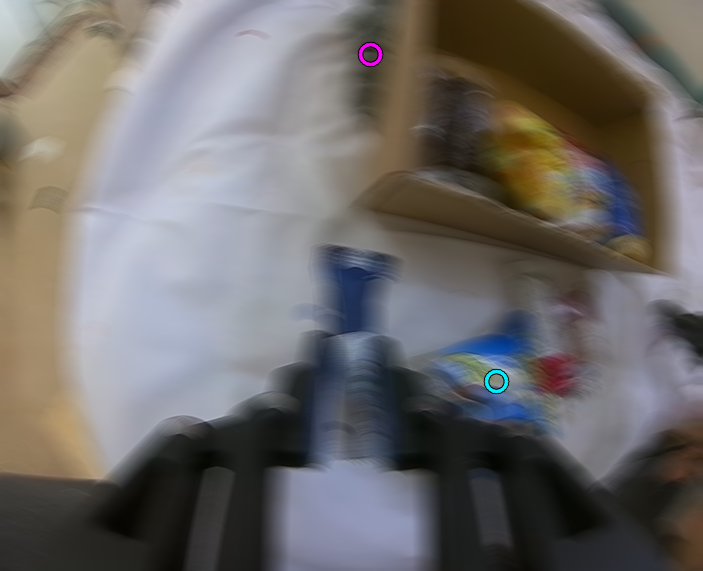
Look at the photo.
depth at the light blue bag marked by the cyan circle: 15 cm
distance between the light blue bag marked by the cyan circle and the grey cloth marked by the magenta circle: 28 cm
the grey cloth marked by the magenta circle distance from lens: 22 cm
